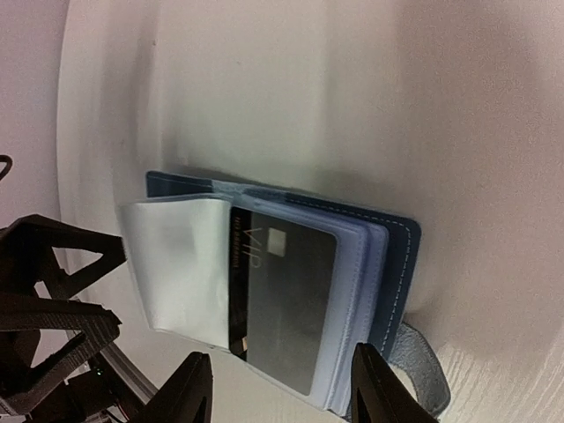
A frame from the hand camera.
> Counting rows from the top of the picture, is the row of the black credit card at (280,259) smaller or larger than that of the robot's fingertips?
smaller
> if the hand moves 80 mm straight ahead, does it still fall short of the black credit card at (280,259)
no
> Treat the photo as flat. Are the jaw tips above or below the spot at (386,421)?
above
